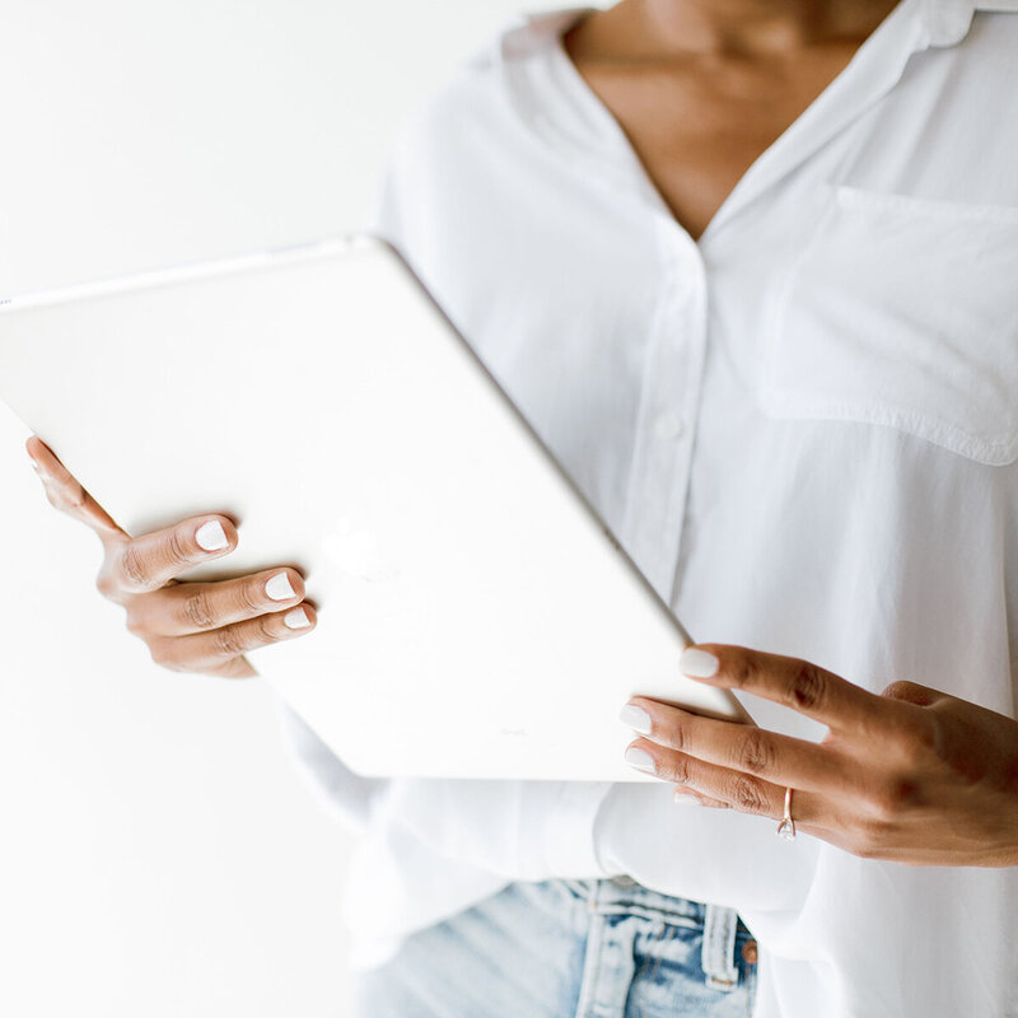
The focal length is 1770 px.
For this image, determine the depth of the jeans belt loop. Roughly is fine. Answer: 992 mm
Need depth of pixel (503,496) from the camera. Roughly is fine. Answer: 787 mm
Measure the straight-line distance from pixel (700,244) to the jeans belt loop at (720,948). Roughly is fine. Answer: 396 mm
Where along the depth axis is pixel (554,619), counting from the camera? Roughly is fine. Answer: 834 mm
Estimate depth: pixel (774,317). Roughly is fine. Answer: 979 mm
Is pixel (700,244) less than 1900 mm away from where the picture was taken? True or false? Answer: true
